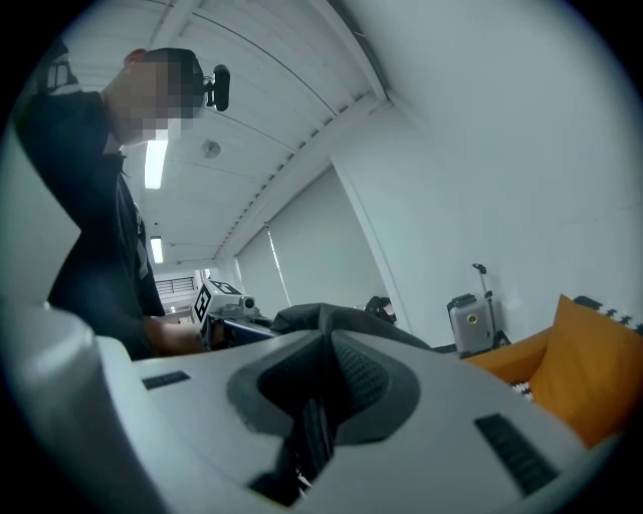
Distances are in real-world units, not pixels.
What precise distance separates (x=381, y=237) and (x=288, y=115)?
1654mm

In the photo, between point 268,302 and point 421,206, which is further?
point 268,302

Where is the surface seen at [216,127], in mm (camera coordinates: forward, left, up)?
(1089, 1106, 1290)

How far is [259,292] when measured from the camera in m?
3.03

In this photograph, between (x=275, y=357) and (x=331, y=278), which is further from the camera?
(x=331, y=278)

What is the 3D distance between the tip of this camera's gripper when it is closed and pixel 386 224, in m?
1.44

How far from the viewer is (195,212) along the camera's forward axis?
208.3 centimetres

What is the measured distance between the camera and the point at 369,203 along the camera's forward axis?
1.46 metres

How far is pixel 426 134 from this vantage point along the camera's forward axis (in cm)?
104.7

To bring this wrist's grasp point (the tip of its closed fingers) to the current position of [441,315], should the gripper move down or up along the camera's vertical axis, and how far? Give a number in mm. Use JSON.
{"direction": "down", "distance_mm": 505}

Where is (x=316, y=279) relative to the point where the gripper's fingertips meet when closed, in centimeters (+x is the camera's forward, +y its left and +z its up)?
(199.8, 9.7, -31.4)

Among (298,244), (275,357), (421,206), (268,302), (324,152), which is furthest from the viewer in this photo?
(268,302)

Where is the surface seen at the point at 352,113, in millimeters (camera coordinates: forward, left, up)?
(1368, -319, 1610)

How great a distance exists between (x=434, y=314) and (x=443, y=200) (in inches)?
39.91

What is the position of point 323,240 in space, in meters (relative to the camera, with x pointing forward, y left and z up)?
(2.015, 0.018, 0.175)

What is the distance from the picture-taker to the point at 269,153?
171.4 centimetres

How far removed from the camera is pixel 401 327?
1.32 meters

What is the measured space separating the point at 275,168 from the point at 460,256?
8.072 feet

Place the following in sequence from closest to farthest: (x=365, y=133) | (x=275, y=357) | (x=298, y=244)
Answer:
1. (x=275, y=357)
2. (x=365, y=133)
3. (x=298, y=244)

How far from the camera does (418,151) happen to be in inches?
44.50

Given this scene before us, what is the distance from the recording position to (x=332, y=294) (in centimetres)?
196.9

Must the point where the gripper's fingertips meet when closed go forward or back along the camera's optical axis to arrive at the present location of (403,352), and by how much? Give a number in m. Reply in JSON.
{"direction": "back", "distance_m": 0.042}

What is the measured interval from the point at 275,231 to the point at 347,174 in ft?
5.20

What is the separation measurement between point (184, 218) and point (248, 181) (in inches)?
54.24

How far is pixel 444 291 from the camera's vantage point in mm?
1094

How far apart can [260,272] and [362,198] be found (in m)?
2.44

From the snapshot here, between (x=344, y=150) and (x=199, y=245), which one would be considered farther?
(x=199, y=245)
